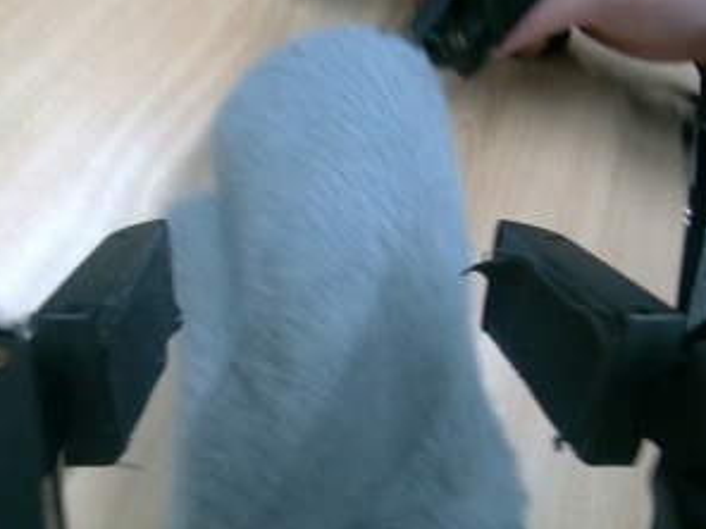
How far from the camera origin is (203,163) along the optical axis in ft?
0.721

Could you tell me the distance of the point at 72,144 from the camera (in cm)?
20.7

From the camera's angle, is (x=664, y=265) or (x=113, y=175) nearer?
(x=113, y=175)

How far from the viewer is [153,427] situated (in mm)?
169

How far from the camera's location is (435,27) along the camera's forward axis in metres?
0.221

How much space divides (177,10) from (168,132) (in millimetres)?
78

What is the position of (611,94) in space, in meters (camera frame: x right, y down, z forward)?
(0.144, -0.096, 0.307)

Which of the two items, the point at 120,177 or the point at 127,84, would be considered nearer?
the point at 120,177

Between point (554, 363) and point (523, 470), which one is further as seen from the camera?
point (523, 470)

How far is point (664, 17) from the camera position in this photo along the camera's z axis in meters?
0.246

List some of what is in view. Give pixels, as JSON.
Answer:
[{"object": "slipper", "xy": [339, 327]}]

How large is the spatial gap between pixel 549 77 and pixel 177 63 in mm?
201

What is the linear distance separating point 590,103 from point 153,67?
0.231 m

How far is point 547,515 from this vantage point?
19.4 cm

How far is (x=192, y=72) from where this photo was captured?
239 mm

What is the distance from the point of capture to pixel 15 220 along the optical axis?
0.186 metres

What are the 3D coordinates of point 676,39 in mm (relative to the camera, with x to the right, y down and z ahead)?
(148, -104, 256)

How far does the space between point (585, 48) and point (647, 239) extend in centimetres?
12.7
